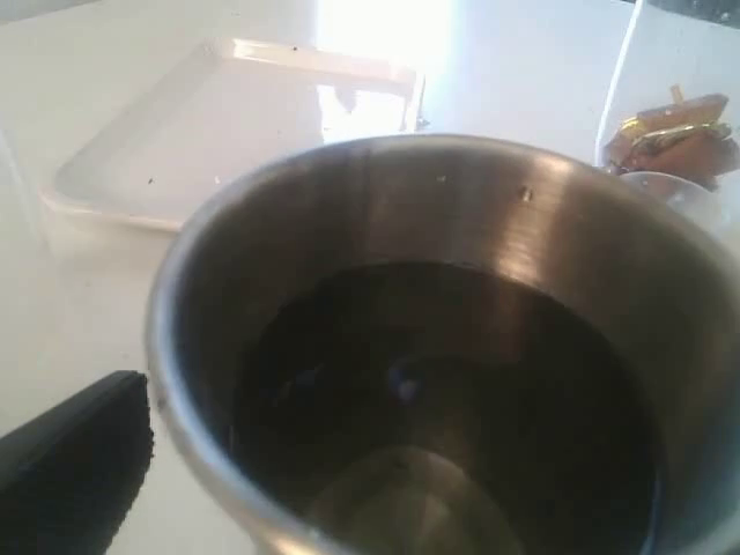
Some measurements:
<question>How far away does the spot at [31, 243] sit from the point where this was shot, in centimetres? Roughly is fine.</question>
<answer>27</answer>
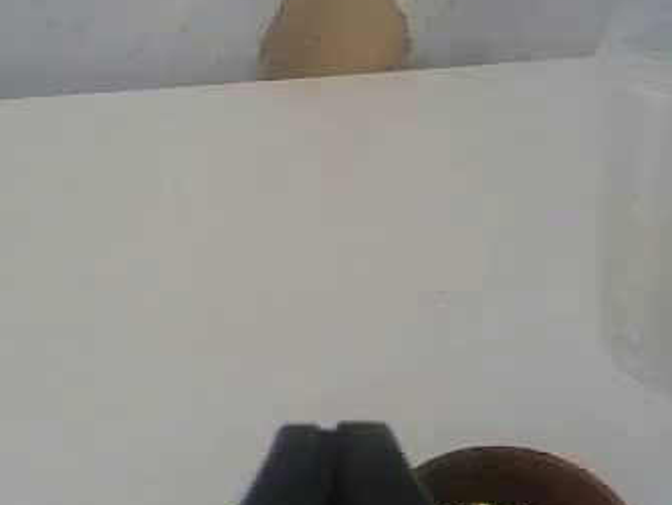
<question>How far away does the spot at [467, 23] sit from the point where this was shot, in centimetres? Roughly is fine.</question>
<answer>71</answer>
